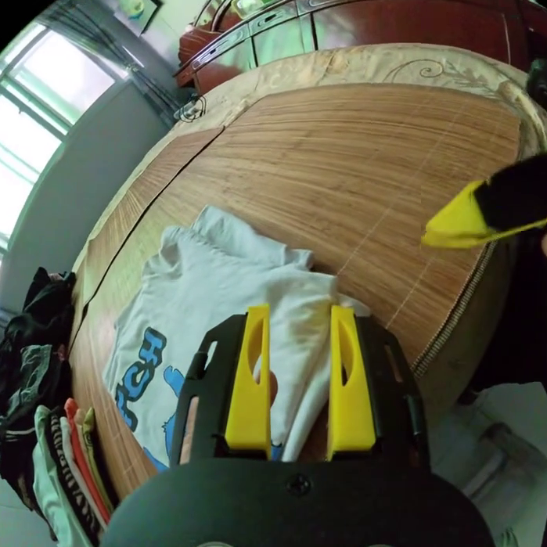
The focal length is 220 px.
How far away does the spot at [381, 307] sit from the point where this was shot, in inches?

roughly 7.5 in

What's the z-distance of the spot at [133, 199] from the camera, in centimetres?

roughly 94.2 cm

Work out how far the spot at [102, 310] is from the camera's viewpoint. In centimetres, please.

roughly 57.3 cm

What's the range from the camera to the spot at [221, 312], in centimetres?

roughly 27.5 cm

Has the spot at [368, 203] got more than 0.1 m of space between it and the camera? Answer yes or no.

yes

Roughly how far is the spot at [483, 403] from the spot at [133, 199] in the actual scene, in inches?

roughly 65.6 in

